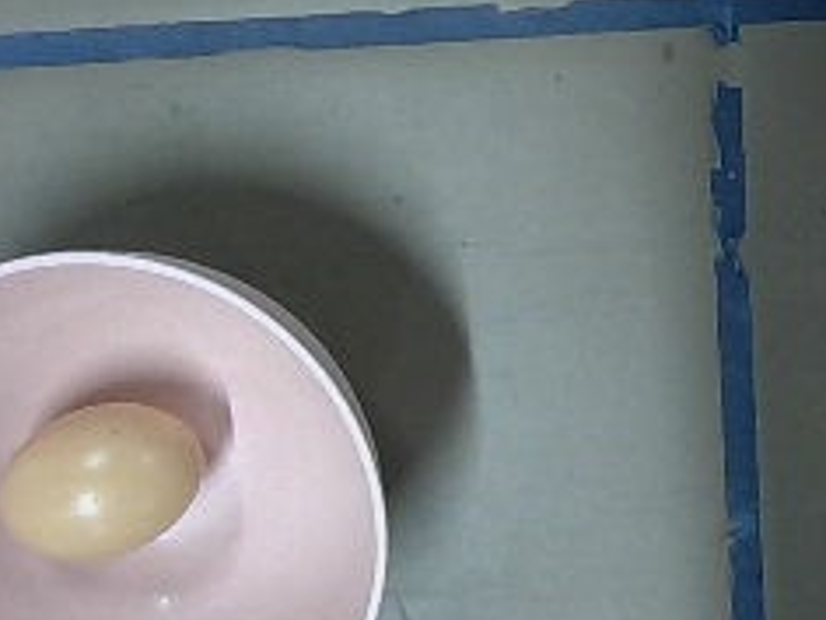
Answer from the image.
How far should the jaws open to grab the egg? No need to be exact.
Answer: ~57 mm
